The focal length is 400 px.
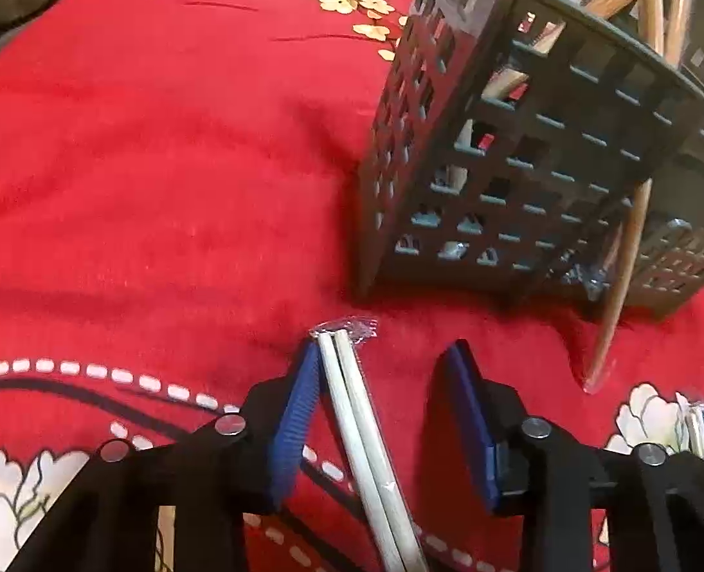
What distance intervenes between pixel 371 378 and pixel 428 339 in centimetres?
2.4

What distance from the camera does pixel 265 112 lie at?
6.26 inches

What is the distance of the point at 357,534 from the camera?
0.095m

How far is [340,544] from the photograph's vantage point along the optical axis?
3.65 inches

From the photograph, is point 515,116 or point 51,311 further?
point 51,311

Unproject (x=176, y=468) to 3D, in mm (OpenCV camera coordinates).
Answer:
(-34, 35, 65)

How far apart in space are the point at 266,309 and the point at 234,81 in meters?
0.117

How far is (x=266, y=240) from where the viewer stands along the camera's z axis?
132mm

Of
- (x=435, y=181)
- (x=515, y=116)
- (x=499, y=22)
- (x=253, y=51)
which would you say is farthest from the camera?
(x=253, y=51)

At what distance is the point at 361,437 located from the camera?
10.6 cm

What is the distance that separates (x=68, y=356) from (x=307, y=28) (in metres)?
0.218

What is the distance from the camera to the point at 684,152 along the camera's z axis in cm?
7.6

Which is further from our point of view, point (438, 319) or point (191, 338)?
point (438, 319)

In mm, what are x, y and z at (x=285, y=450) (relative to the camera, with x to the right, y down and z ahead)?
(-14, 34, 77)

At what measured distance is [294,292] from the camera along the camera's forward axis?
126 mm

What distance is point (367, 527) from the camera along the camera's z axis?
0.097 meters

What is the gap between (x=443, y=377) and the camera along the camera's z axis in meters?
0.123

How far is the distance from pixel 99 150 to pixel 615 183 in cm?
18.0

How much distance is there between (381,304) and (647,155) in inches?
3.67

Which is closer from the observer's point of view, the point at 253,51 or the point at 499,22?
the point at 499,22

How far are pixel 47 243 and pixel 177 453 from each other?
0.310ft

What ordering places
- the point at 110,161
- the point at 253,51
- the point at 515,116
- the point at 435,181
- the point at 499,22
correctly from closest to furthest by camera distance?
the point at 499,22 → the point at 515,116 → the point at 435,181 → the point at 110,161 → the point at 253,51

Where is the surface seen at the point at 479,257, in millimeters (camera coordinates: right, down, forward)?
(41, -9, 122)
